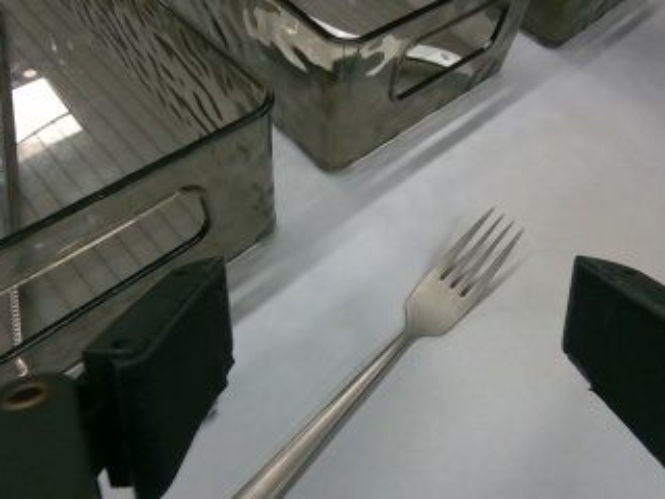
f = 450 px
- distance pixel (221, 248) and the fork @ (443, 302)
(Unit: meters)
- 0.10 meters
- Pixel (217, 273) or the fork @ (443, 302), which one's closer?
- pixel (217, 273)
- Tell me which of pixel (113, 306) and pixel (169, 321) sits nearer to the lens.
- pixel (169, 321)
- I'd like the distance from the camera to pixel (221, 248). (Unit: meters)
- 0.19 meters
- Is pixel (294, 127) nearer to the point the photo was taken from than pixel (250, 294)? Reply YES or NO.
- NO
